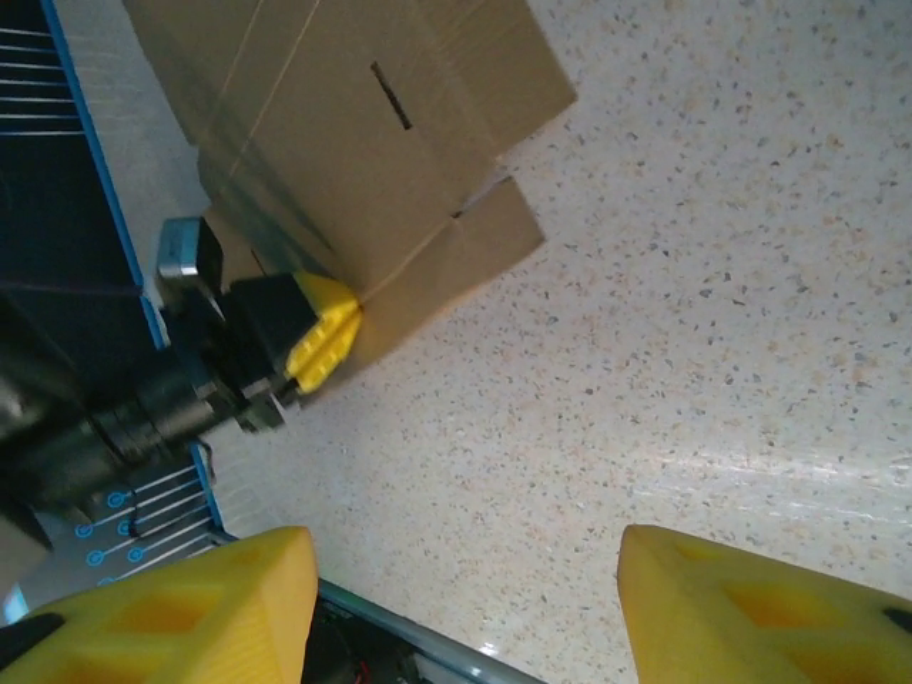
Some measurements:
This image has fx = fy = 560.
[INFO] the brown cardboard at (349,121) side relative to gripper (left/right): Left
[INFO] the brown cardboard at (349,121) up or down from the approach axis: Up
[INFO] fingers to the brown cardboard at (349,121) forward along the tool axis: 261 mm
